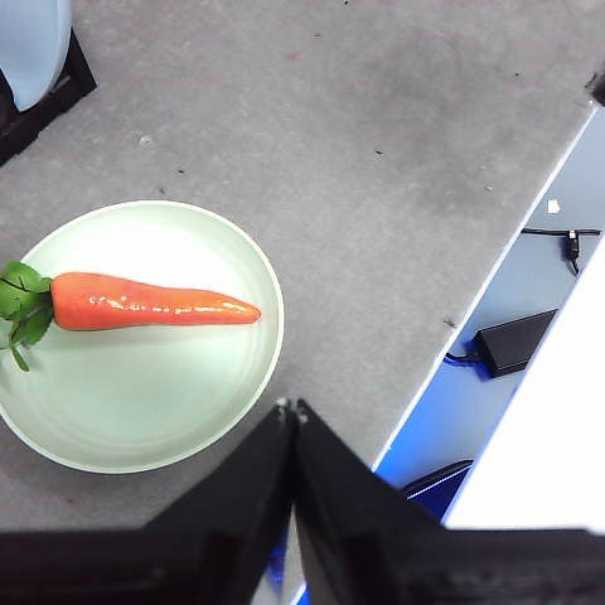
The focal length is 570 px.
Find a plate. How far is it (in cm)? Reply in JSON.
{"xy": [132, 342], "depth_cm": 40.3}
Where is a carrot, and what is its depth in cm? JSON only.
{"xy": [150, 304], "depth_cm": 39.1}
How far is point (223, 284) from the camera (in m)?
0.419
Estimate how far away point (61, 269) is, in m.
0.421
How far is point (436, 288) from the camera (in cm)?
41.8
